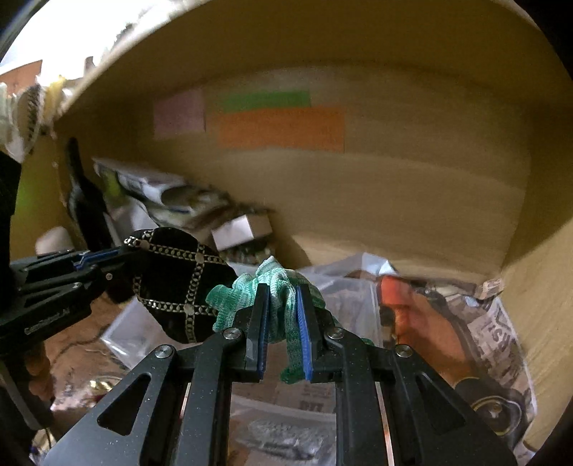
> please estimate depth for the spot at pixel 431,310
A rough figure will do.
about 11 inches
> please estimate depth for the spot at pixel 186,284
A rough figure will do.
about 6 inches
> please estimate depth for the spot at pixel 294,179
A rough figure will do.
about 13 inches
> please estimate depth for the spot at pixel 214,107
A rough figure will do.
about 12 inches
> please estimate depth for the spot at pixel 203,88
A rough figure will do.
about 12 inches
> please estimate depth for the spot at pixel 316,156
A rough figure will do.
about 12 inches
> Depth reading at the spot at pixel 236,189? A rough figure will do.
about 15 inches
